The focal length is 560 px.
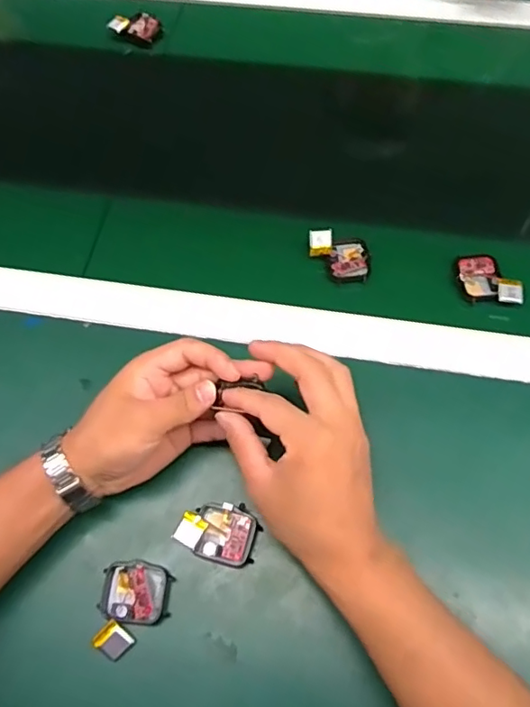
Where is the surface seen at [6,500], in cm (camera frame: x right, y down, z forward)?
(-16.7, 9.5, 36.2)

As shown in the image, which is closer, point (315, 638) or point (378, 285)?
point (315, 638)

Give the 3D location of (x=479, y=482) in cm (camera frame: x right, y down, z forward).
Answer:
(15.7, 9.4, 41.0)

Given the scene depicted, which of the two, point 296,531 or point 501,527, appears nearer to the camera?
point 296,531

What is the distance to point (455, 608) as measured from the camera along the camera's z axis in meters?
0.376

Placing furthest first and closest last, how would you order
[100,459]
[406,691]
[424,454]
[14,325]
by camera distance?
[14,325] → [424,454] → [100,459] → [406,691]

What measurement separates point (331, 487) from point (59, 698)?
0.761ft

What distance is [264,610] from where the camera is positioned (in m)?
0.381

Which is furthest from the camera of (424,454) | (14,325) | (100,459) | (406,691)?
(14,325)

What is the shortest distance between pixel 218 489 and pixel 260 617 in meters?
0.093

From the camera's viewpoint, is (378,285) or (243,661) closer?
(243,661)

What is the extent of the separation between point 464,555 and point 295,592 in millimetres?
121

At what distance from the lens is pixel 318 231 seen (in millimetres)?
480

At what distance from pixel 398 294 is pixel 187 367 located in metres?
0.202

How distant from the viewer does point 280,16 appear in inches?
28.44

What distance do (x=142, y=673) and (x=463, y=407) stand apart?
0.969 ft

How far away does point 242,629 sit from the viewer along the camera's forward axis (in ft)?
1.235

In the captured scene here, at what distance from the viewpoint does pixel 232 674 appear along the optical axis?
36.8cm

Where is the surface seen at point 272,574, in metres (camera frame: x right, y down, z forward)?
(0.005, 0.154, 0.390)

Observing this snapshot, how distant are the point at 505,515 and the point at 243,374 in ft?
0.699

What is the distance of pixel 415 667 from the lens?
12.31 inches

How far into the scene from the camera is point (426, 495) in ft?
1.344

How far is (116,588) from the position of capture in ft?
1.260
